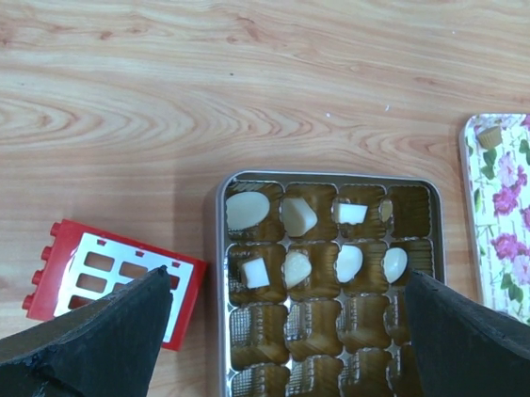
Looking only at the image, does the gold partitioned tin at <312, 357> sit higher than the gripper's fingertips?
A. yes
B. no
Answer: B. no
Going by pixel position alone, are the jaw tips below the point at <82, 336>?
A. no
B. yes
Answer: A. no
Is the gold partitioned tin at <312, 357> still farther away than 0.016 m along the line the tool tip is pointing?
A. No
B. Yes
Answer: B. Yes
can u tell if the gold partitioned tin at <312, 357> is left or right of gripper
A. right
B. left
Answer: A. right
